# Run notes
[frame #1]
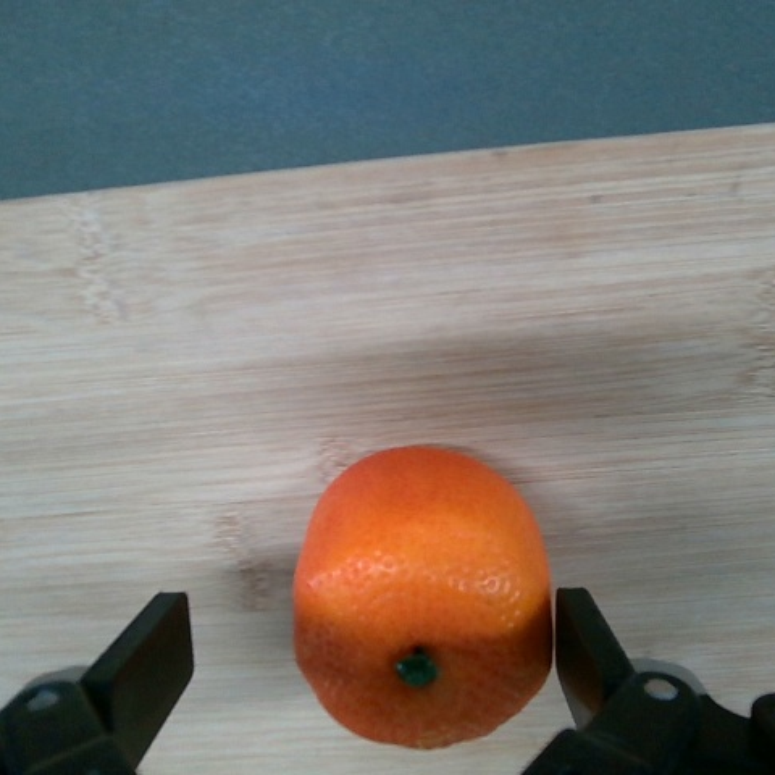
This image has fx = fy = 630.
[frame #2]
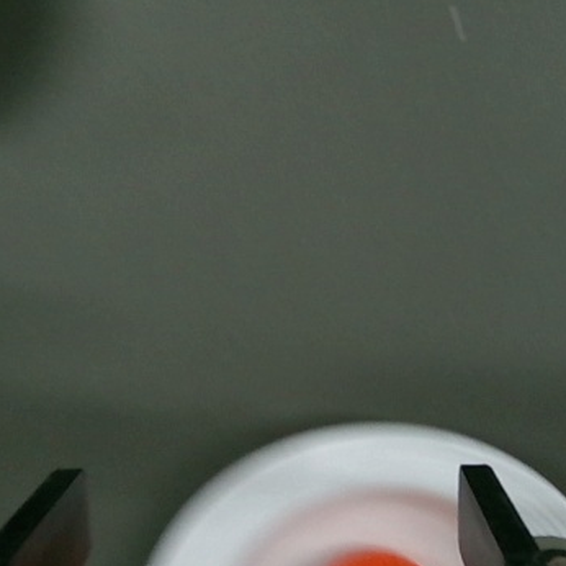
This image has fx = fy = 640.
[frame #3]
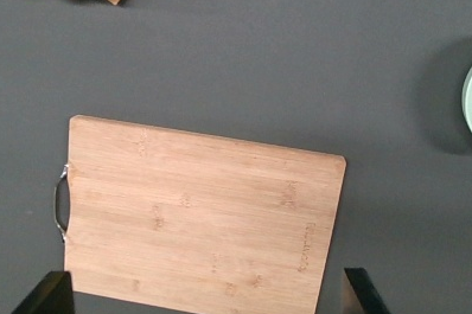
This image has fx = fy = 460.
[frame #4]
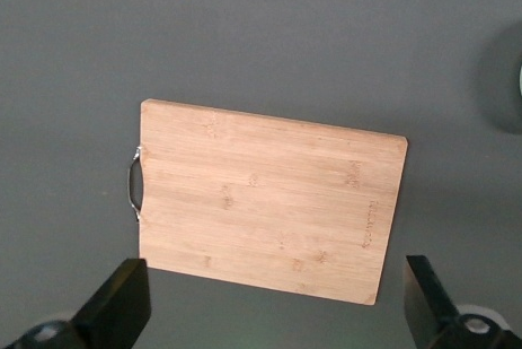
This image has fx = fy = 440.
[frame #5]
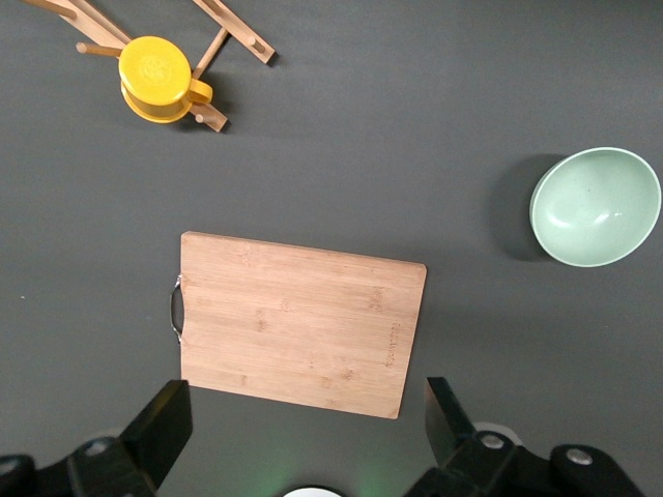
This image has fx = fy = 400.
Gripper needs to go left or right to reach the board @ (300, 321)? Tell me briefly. Relative to the gripper, the board @ (300, 321) is on the left.
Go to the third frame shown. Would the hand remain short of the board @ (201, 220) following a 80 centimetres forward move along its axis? no
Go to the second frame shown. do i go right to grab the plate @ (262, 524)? no
